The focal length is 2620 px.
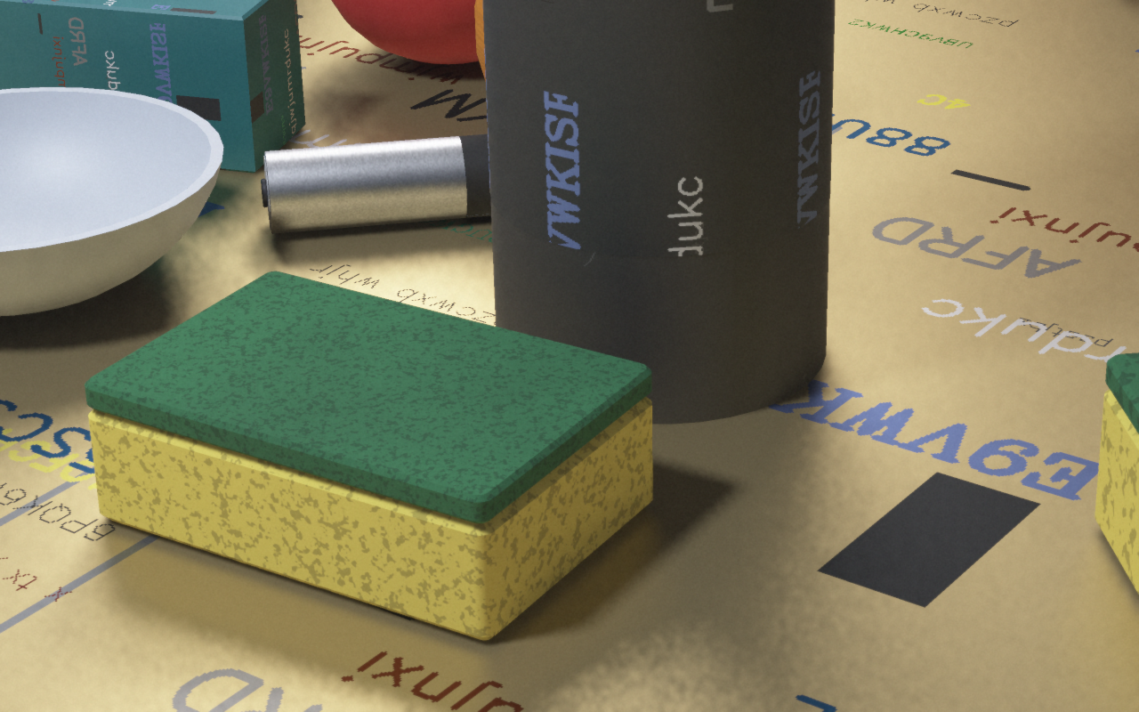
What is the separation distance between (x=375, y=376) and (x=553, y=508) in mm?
49

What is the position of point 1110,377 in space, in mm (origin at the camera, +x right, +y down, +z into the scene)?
(105, 4, 509)

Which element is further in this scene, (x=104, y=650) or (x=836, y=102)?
(x=836, y=102)

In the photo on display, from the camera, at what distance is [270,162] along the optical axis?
657 millimetres

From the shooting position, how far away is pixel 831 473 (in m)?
0.548

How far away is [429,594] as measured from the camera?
49.3 centimetres

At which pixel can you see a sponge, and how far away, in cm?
(375, 449), 49.5 cm

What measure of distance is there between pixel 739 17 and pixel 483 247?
14.3 cm

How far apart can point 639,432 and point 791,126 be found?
0.251 feet

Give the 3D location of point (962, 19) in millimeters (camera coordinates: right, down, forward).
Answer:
(121, -103, 803)

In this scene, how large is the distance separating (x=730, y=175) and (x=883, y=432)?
6.6cm

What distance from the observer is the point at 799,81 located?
54.8cm

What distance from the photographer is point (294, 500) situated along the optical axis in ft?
1.651

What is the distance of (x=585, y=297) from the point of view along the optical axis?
561 mm

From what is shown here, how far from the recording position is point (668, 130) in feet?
1.769

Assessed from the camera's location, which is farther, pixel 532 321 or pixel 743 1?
pixel 532 321

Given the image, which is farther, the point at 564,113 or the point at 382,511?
the point at 564,113

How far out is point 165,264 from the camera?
65.2 centimetres
